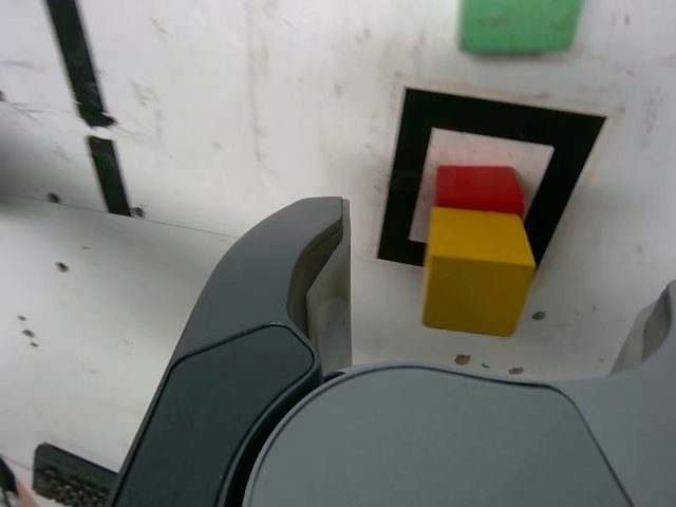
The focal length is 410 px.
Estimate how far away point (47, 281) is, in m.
0.344
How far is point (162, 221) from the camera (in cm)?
28.2
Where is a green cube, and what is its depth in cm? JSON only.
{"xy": [518, 24], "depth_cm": 14.9}
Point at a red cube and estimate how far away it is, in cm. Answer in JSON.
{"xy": [481, 191], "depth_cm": 19.6}
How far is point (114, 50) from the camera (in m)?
0.219
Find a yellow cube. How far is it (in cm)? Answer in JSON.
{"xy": [476, 269], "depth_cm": 16.2}
